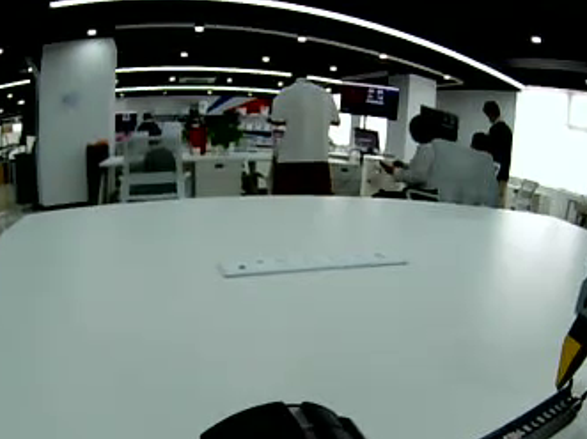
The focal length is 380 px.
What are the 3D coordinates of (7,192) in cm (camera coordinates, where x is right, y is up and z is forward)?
(-423.5, 66.2, 448.3)

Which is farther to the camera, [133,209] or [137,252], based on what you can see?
[133,209]

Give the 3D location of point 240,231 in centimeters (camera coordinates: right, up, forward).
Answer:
(-9.8, -2.0, 69.3)

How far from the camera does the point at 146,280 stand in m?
0.443

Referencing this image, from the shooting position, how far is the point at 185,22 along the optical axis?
4.399 metres

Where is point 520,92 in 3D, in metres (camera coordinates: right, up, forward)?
(3.974, 2.492, 5.630)

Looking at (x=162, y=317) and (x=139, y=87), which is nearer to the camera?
(x=162, y=317)

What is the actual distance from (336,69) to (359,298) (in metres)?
6.664

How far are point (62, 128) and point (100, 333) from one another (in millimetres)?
5390

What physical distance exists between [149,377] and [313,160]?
2.665 m

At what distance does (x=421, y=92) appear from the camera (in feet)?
21.472

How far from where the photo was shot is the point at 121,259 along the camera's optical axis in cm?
51.7

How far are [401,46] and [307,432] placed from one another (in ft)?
20.574

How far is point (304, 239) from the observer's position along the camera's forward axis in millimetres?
659

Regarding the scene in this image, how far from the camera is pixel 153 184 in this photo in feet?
9.628

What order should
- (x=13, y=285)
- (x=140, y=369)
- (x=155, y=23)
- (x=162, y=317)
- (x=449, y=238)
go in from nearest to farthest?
1. (x=140, y=369)
2. (x=162, y=317)
3. (x=13, y=285)
4. (x=449, y=238)
5. (x=155, y=23)

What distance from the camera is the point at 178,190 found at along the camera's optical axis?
114.12 inches

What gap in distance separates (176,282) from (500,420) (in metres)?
0.383

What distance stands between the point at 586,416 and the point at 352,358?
0.226 metres

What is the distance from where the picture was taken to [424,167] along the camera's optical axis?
186.1 cm

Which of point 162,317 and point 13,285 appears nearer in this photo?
point 162,317

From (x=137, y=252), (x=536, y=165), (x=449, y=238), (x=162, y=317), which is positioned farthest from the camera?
(x=536, y=165)

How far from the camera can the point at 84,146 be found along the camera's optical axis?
469.4 centimetres
